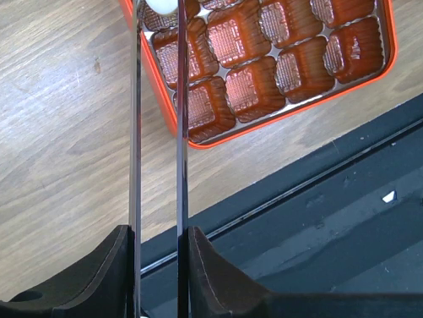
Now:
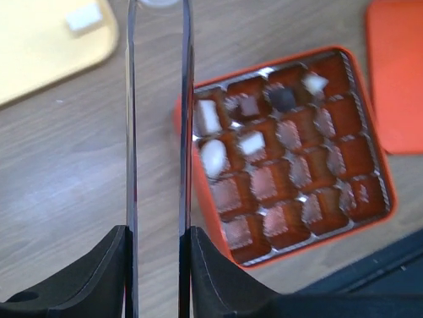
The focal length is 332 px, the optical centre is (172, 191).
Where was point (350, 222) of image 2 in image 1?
[336, 83]
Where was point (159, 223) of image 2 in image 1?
[95, 101]
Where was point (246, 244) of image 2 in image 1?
[207, 122]
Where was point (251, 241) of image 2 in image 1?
[213, 118]
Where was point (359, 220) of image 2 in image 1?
[347, 81]
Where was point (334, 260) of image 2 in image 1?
[314, 138]
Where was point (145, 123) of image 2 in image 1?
out of view
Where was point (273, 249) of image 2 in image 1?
[238, 123]
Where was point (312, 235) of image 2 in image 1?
[288, 103]
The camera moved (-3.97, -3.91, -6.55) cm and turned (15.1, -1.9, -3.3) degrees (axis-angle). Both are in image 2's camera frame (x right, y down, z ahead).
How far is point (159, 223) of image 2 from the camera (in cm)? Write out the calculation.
In image 1: (95, 101)
Lens distortion: small
Corrected for the turn = (95, 101) rotated by (-15.1, 1.9, 3.3) degrees = (112, 187)
Parallax in x = 112 - 159 = -47 px
Pixels from centre = 112 - 172 = -60 px
Depth = (focal length * move right - pixels from centre * move ahead) / parallax = (332 * (-3.97) - (-60) * (-6.55)) / (-47) = (-1318.04 - 393) / (-47) = -1711.04 / (-47) = 36.4 cm
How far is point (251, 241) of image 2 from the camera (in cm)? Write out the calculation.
In image 1: (213, 118)
Lens distortion: small
Corrected for the turn = (213, 118) rotated by (-15.1, 1.9, 3.3) degrees = (225, 209)
Parallax in y = 209 - 241 = -32 px
Pixels from centre = 209 - 191 = 18 px
Depth = (focal length * move down - pixels from centre * move ahead) / parallax = (332 * (-3.91) - 18 * (-6.55)) / (-32) = (-1298.12 - (-117.9)) / (-32) = -1180.22 / (-32) = 36.9 cm
